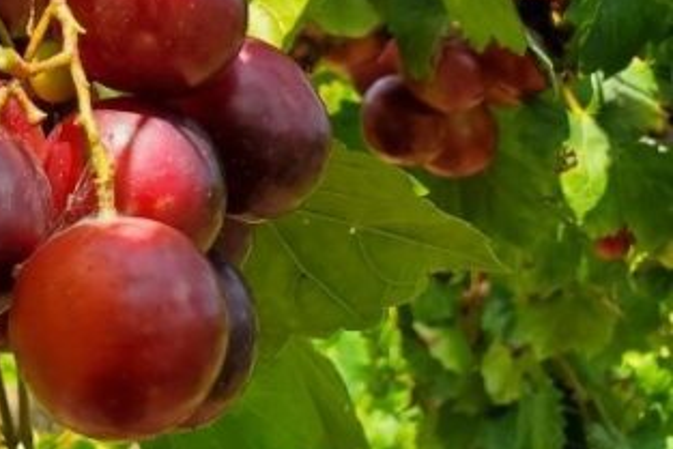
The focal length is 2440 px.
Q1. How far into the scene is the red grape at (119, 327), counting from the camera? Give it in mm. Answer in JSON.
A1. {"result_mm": 260}

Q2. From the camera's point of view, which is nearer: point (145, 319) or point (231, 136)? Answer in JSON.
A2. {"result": "point (145, 319)"}

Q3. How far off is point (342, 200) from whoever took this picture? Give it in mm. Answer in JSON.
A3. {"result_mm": 350}

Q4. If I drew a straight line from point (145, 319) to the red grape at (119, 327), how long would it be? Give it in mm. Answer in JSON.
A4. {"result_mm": 3}

